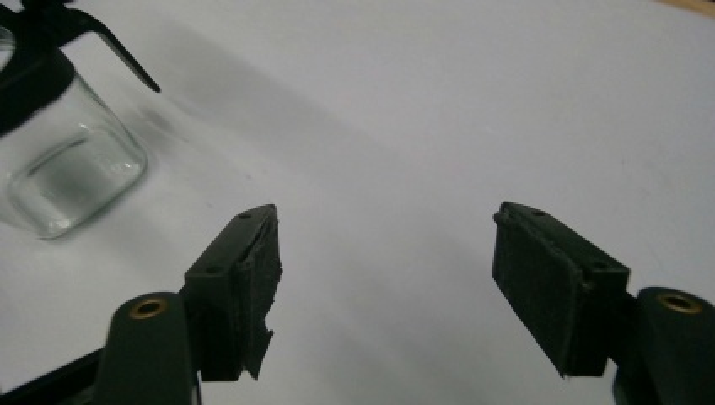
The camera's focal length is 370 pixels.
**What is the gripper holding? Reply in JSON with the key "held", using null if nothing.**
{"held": null}

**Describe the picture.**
Two black gripper fingers are open above a plain whitish surface, with a clear glass container with a black top and handle at the upper left.

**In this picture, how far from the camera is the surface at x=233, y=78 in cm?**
Around 26.2 cm.

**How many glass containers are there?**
There is one glass container.

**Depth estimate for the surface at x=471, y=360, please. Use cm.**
Around 16.5 cm.

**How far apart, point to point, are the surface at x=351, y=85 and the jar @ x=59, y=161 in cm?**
Around 19.2 cm.

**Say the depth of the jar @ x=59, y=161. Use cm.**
Around 22.7 cm.

